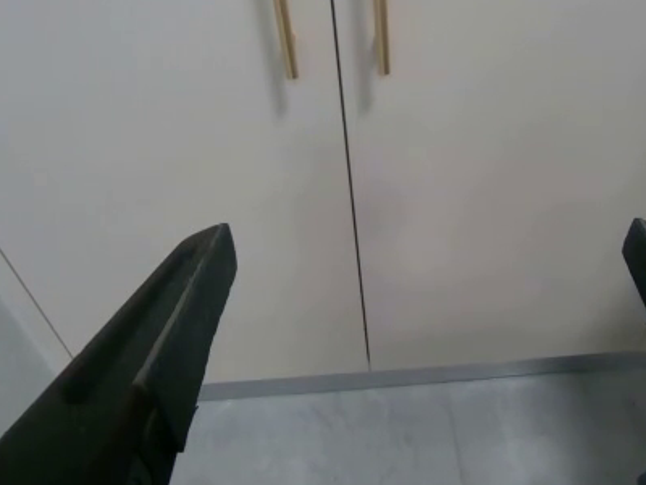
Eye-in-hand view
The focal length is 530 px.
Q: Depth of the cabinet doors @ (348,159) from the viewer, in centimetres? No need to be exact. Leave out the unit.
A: 56
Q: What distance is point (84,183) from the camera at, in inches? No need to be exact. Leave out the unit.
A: 23
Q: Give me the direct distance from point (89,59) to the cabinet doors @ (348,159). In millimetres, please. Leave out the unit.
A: 248
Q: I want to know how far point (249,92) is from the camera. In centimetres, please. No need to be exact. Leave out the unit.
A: 51
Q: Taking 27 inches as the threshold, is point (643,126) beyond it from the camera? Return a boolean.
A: false
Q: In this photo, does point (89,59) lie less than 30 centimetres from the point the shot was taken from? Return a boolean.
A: false
